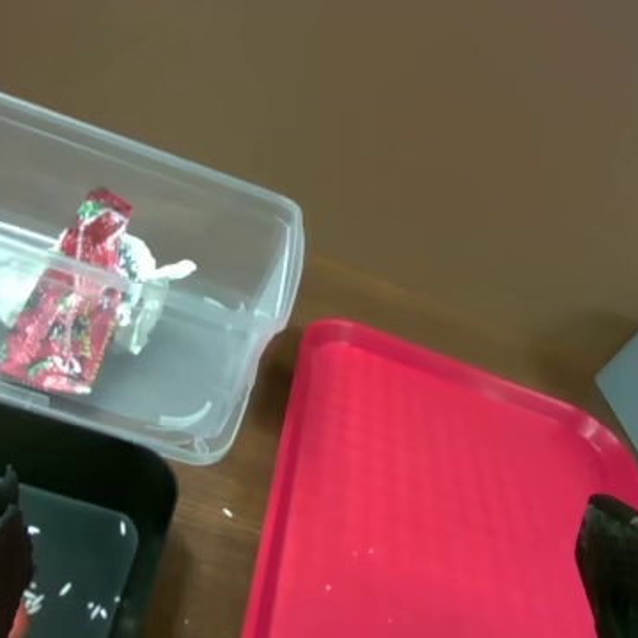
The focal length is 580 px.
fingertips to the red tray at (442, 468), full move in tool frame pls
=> right 9.9 cm, then down 20.1 cm, then forward 24.9 cm
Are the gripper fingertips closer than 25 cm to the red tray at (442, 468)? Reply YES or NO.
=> NO
